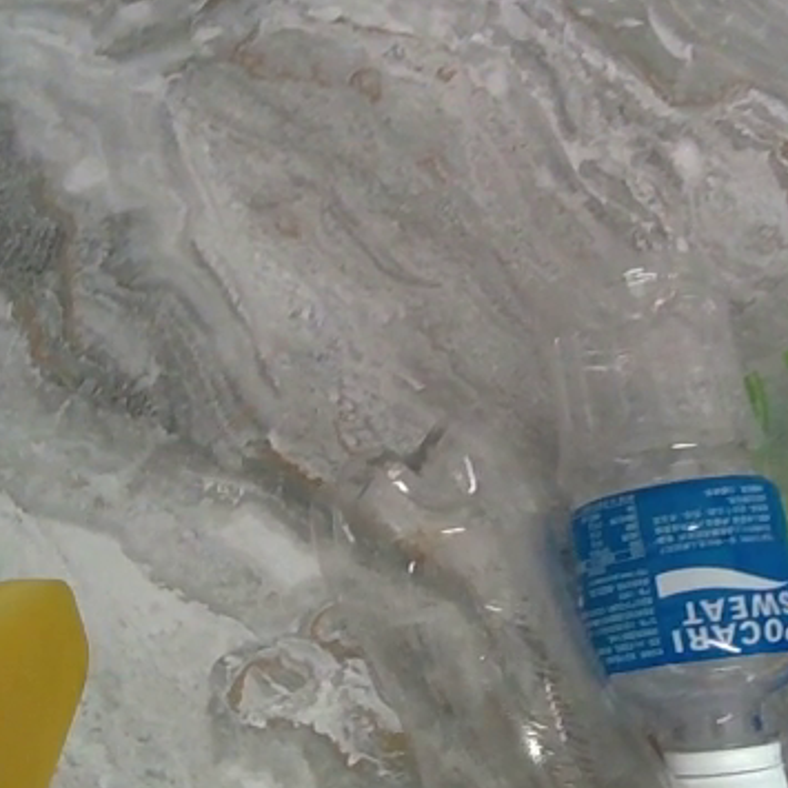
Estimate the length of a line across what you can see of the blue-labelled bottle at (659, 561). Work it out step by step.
Actual size ~ 6.1 cm
Edge pixels: (576, 584), (786, 527)
Apparent size = sqrt((786 - 576)**2 + (584 - 527)**2) = 218 px
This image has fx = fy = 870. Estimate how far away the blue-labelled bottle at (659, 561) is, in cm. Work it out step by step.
Depth = focal length * actual size / apparent size = 870 * 6.1 / 218 = 24.3 cm
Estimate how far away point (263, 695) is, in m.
0.233
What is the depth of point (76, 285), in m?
0.264
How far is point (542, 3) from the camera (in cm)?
39.1
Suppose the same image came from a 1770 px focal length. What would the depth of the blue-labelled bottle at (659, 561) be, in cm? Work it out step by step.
Depth = focal length * actual size / apparent size = 1770 * 6.1 / 218 = 49.5 cm
